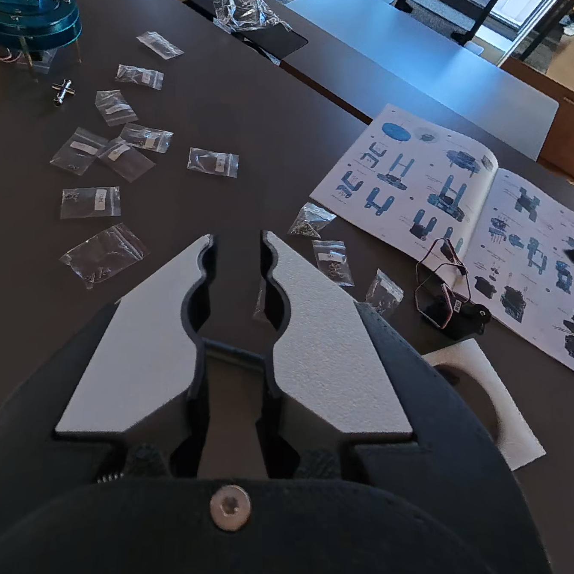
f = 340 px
Of the surface at (399, 438) and the surface at (494, 258), which lies nearer to the camera? Answer in a sentence. The nearer one is the surface at (399, 438).
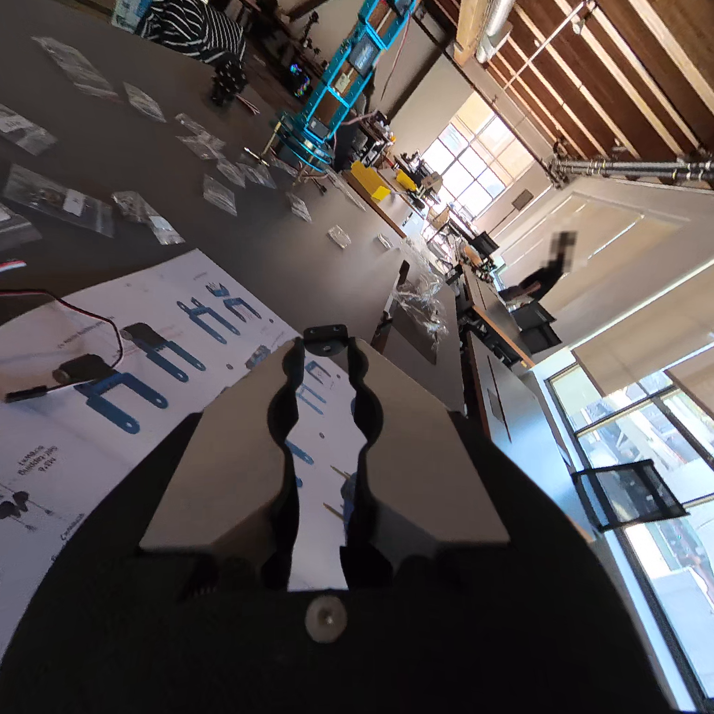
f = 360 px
Of the surface at (206, 200) and the surface at (255, 533), which lies nearer to the camera? Answer in a sentence. The nearer one is the surface at (255, 533).
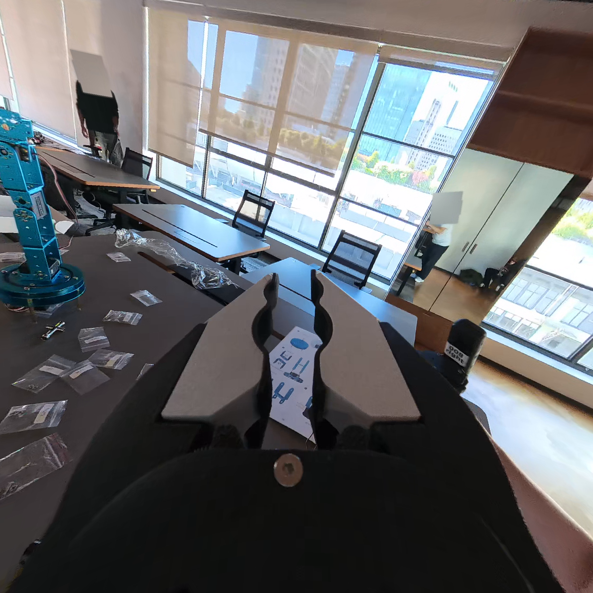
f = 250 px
Of the surface at (342, 141) and the surface at (133, 253), which lies nearer to the camera? Answer in a sentence. The nearer one is the surface at (133, 253).
